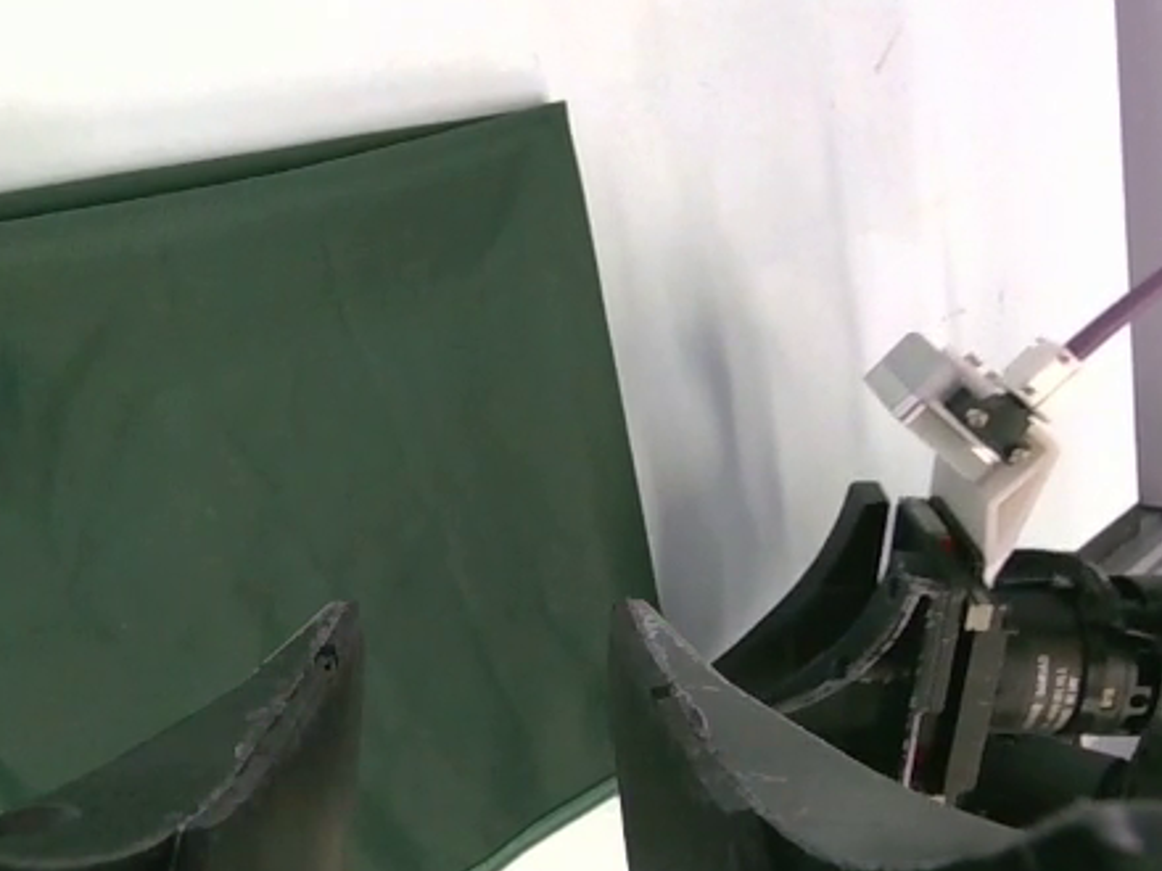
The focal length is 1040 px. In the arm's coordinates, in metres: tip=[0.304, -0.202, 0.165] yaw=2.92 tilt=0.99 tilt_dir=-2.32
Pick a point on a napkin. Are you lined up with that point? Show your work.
Napkin: at (196, 444)
Going straight down, the gripper lands at: (130, 538)
Gap right in the image ~ 0.018 m
Gap up in the image ~ 0.025 m
Image right, in the arm's axes = (cos(yaw), sin(yaw)) = (cos(2.92), sin(2.92)) = (-0.976, 0.220)
Image up, in the arm's axes = (-sin(yaw), cos(yaw)) = (-0.220, -0.976)
Move = gap right * image right + gap up * image up = 0.018 * (-0.976, 0.220) + 0.025 * (-0.220, -0.976) = (-0.023, -0.020) m
New position = tip + move = (0.304, -0.202) + (-0.023, -0.020) = (0.281, -0.222) m
Length of the move = sqrt((-0.023)**2 + (-0.020)**2) = 0.030 m
Lined up (within 0.02 m)? 0.030 >= 0.02, so no
